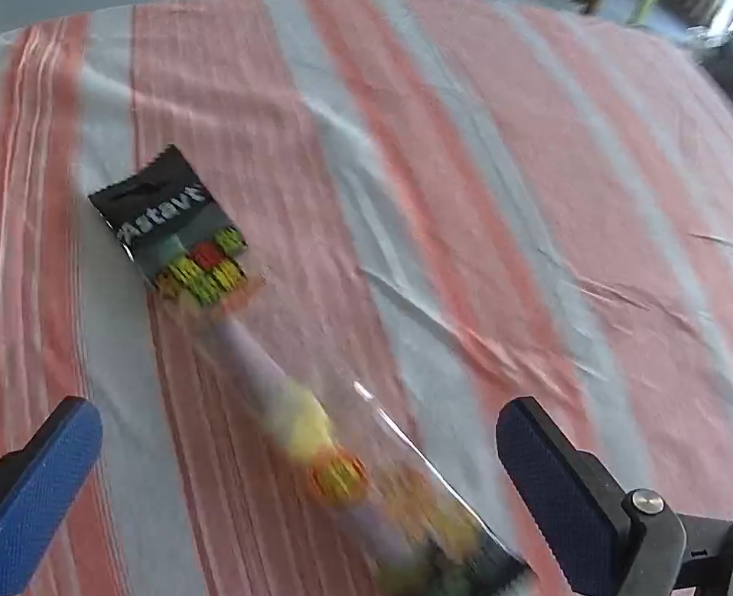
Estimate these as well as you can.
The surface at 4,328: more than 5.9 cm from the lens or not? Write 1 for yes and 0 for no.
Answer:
1
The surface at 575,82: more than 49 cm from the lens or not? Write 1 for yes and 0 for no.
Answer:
0
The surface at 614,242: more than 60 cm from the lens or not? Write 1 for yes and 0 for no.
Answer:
0
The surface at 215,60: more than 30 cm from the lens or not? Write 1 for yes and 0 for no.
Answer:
0
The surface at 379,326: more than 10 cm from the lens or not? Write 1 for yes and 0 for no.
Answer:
1
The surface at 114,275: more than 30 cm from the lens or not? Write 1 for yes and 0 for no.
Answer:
0
